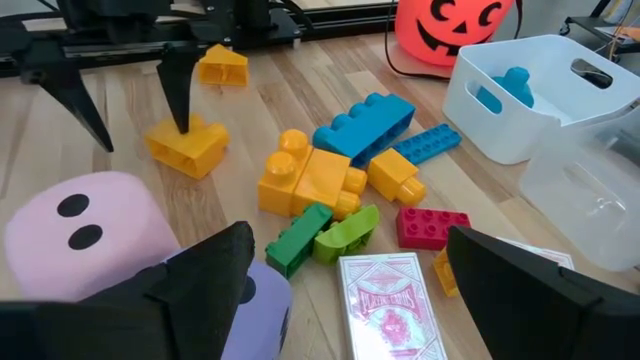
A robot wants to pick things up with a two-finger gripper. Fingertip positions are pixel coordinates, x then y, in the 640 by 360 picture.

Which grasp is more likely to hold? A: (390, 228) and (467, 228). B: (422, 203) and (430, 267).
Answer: A

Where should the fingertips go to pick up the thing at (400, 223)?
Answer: [[389, 229], [470, 234]]

